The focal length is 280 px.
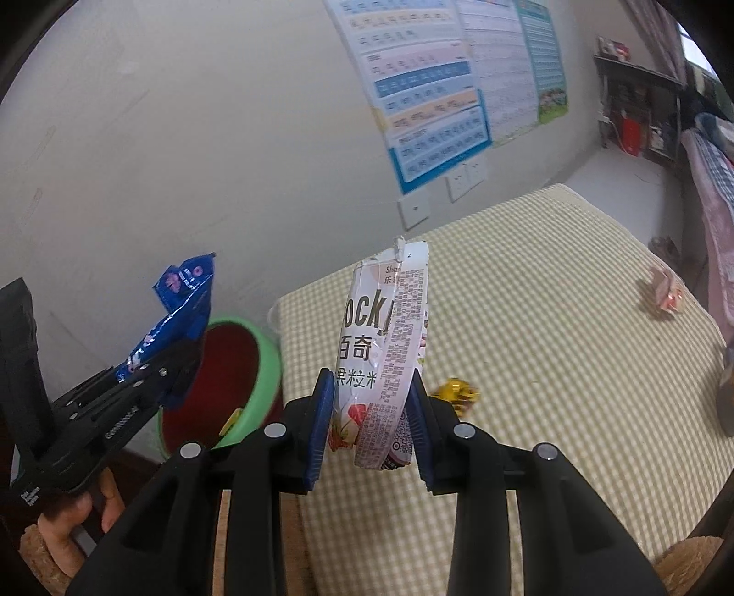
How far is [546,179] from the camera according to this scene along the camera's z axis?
101.1 cm

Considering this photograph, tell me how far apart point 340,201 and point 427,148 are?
0.271m

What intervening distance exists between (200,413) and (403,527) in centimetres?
40.9

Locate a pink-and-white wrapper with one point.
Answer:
[668, 297]

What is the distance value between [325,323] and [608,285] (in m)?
0.384

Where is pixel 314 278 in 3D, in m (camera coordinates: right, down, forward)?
(-0.122, -0.072, 0.637)

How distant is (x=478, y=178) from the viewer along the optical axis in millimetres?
763

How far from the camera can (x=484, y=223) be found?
401mm

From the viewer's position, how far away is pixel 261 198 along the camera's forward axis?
1.548 feet

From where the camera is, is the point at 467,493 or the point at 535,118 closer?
the point at 467,493

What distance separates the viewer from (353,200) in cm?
58.4

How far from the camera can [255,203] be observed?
1.547 ft

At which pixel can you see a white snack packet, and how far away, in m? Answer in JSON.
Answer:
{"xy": [386, 348], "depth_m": 0.107}

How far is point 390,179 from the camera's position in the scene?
606 mm

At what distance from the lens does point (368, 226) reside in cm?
64.2

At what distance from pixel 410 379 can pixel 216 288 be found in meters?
0.524

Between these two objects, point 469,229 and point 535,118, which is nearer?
point 469,229

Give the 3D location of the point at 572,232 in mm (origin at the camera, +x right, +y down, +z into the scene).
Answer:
(311, -118, 332)

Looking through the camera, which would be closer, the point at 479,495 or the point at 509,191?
the point at 479,495
